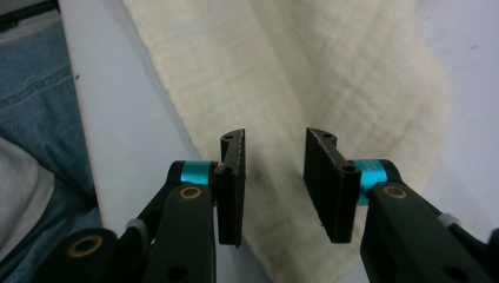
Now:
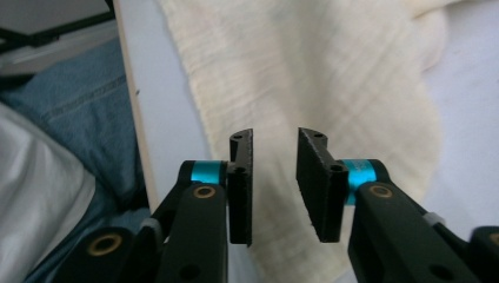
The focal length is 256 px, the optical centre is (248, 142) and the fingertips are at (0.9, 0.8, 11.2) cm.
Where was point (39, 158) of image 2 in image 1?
out of view
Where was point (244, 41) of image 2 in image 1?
[213, 12]
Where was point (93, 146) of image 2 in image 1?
[49, 140]
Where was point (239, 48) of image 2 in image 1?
[208, 20]
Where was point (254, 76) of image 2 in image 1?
[230, 50]
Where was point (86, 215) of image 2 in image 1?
[45, 215]
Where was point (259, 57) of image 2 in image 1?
[233, 29]
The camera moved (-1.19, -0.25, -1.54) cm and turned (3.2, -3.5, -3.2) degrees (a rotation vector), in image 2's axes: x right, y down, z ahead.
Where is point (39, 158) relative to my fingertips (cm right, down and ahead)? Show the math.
In image 1: out of view, so can't triangulate
Depth: about 23.0 cm
Right of the camera: about -19.0 cm
Down from the camera: about 1.5 cm
Offset = (right, down, depth) - fingertips = (-19.0, 1.5, 23.0) - (0.9, 0.8, 11.2) = (-19.9, 0.7, 11.8) cm
Would closing now pinch that exact spot? no
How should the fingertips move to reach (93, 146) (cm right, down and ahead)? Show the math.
In image 1: (49, 140)
Lens distortion: small
With the camera's turn undone = (49, 140) rotated by (-3.2, 3.5, 3.2) degrees = (73, 144)
Parallax in x = 73 - 93 = -20 px
Pixels from centre = 73 - 248 = -175 px
Depth = (focal length * move right - pixels from centre * move ahead) / parallax = (256 * (-1.19) - (-175) * (-1.54)) / (-20) = (-304.64 - 269.5) / (-20) = -574.14 / (-20) = 28.7 cm
Right of the camera: about -17.5 cm
Down from the camera: about 0.5 cm
Offset = (right, down, depth) - fingertips = (-17.5, 0.5, 28.7) - (0.9, 0.8, 11.2) = (-18.4, -0.3, 17.5) cm
Would closing now pinch that exact spot? no
